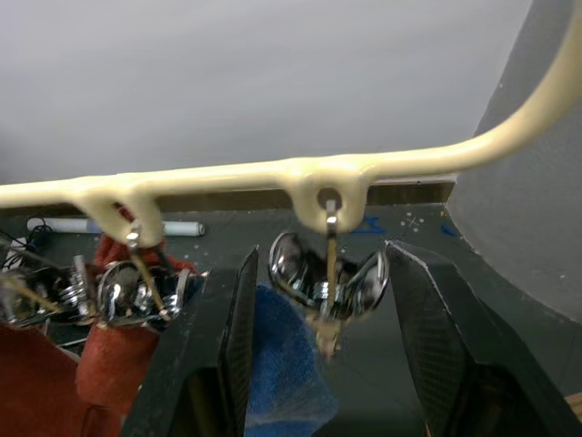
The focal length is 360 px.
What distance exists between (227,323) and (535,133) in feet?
0.30

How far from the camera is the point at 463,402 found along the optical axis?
0.207 ft

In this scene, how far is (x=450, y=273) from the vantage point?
77mm

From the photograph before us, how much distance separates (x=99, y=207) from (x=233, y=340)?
2.76 inches

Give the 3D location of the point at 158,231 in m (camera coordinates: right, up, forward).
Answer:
(-0.043, -0.004, 0.113)

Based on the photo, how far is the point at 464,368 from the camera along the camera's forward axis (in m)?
0.06

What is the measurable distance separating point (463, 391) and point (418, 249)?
0.04m

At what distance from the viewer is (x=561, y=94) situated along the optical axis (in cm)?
8.9

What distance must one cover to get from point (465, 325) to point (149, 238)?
9.0cm

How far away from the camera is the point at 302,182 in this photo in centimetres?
9.7

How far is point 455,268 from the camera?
0.08m

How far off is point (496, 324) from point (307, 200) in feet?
0.18

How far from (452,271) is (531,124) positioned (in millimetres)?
47

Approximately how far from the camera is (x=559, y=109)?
9.0cm

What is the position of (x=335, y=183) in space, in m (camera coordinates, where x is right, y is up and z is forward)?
(0.012, 0.010, 0.097)

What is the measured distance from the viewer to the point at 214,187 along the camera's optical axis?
0.344 ft

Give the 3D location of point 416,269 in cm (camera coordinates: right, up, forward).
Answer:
(2.9, -1.1, 8.3)

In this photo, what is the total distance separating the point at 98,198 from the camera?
0.343 ft
